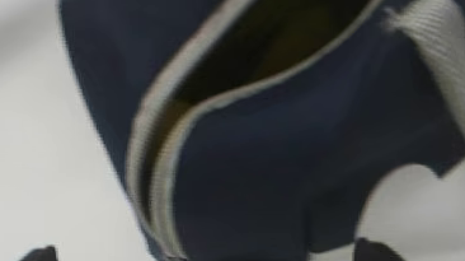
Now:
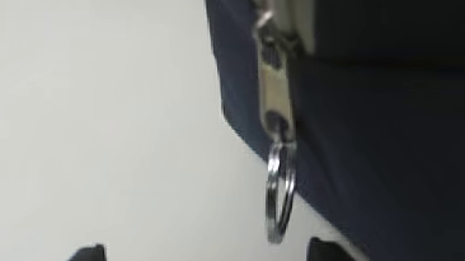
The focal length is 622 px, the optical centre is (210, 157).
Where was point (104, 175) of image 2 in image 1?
out of view
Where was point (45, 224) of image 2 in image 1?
out of view
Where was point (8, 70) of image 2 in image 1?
[8, 218]
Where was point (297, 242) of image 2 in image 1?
out of view
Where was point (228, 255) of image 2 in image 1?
out of view
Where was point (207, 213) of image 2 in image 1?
out of view
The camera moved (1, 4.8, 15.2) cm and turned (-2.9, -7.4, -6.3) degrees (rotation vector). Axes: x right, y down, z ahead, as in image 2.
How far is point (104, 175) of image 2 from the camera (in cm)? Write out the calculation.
In image 1: out of view, so can't triangulate
Depth by eye ≈ 24.2 cm
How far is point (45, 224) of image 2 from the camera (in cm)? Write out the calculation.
In image 1: out of view, so can't triangulate
Depth by eye ≈ 23.3 cm
